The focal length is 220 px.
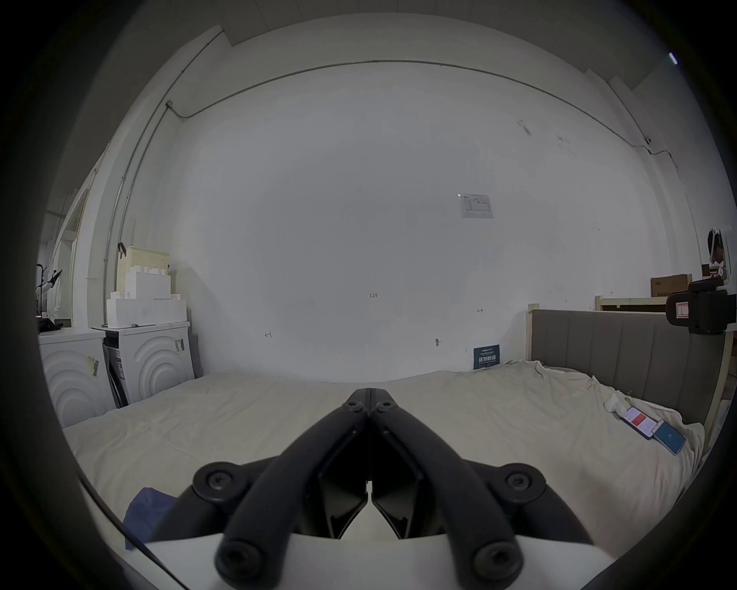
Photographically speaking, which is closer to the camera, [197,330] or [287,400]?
[287,400]

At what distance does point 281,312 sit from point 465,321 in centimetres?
105.4

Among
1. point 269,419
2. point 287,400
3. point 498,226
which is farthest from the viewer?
point 498,226

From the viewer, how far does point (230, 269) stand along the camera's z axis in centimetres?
122.7

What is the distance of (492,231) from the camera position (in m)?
1.159

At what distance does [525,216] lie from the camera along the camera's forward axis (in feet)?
3.760

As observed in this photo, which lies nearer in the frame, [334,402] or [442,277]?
[334,402]

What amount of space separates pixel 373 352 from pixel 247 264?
0.938m

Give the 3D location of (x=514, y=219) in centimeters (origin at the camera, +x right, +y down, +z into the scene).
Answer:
(94.4, -49.6, 115.1)

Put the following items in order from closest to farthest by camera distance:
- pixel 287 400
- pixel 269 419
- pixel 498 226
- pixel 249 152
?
pixel 269 419 → pixel 287 400 → pixel 498 226 → pixel 249 152

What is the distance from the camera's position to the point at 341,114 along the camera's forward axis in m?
1.234

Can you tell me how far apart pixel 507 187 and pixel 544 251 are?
495 millimetres

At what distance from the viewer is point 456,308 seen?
45.49 inches

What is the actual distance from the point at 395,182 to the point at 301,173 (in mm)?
601

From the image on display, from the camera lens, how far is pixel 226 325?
1.216 meters

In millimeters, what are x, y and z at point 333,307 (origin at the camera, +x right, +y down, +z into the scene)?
(-198, 65, 1186)

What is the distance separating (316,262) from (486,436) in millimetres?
1128

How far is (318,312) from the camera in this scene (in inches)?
46.80

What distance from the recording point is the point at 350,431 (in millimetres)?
73

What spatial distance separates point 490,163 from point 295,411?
1816 mm

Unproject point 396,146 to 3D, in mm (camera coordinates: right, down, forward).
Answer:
(177, -980, 1204)

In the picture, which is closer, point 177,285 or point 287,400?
point 287,400

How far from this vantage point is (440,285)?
1.165 meters
